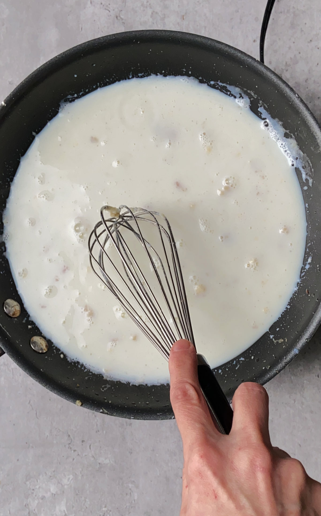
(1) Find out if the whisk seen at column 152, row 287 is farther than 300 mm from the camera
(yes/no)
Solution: Yes
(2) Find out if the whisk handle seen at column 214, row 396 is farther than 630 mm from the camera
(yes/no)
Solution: No
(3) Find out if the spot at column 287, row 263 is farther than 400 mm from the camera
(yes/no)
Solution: Yes
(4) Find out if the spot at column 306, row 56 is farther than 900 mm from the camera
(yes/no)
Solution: No
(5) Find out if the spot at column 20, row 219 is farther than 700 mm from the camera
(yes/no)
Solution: No
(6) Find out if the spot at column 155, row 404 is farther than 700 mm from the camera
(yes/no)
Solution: No
